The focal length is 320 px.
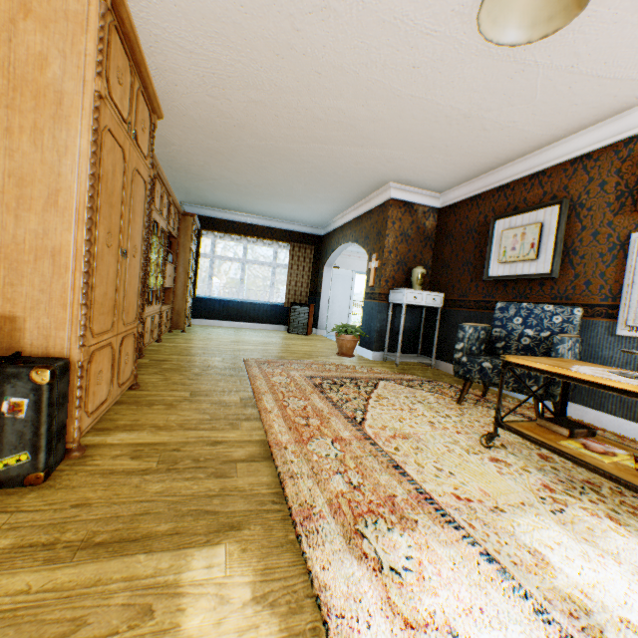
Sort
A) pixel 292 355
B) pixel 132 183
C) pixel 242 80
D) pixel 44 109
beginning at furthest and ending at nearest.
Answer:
1. pixel 292 355
2. pixel 242 80
3. pixel 132 183
4. pixel 44 109

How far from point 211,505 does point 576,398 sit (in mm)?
3921

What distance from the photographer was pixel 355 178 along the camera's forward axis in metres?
5.62

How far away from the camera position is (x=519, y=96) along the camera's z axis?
3137 mm

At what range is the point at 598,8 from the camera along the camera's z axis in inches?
86.7

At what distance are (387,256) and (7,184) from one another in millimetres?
5184

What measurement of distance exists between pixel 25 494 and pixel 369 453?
179 centimetres

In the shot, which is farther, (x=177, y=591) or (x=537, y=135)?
(x=537, y=135)

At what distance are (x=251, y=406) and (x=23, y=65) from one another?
100 inches

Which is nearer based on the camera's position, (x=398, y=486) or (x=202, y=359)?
(x=398, y=486)

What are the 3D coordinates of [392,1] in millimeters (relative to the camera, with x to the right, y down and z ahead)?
(529, -2294, 2305)

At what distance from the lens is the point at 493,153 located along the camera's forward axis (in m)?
4.26

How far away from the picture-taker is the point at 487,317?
4.78 metres

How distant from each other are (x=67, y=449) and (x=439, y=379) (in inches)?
177

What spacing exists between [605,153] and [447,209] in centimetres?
255

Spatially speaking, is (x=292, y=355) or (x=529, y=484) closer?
(x=529, y=484)

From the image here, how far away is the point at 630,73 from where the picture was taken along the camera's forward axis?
2.72 metres

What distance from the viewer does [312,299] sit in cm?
979

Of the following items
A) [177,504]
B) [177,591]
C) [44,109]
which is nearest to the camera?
[177,591]

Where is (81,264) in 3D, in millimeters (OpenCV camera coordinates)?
(-1265, -289, 1697)

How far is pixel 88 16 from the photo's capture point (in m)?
1.62

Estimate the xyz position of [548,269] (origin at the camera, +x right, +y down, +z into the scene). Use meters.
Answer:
(2.79, -0.60, 3.87)

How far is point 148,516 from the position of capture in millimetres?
1376
